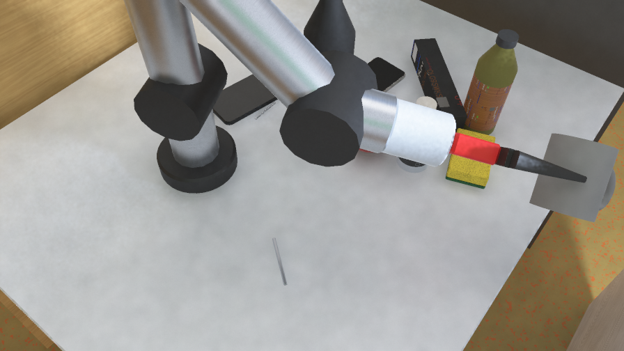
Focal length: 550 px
**Please determine whether the mug located at 575,192 is closer to the camera than the bottle located at 491,83. Write 1 for yes and 0 for no.**
1

**How far back from the lens is the box located at 437,79 in inches?**
37.3 in

**Tell me the distance from the camera to the surface at 400,268. In inches, please.**
30.2 in

**For the log: distance between the bottle located at 491,83 and the box located at 437,79 in inches?**
5.1 in

**What's the camera's distance to the surface at 225,122 in inches?**
36.5 in

**So how far is the surface at 221,117 from the mug located at 575,192 in inches?**
22.0 in

**If you measured straight from the surface at 225,122 to the surface at 179,36 with a ruler, what would you get in inches?**
11.3 in

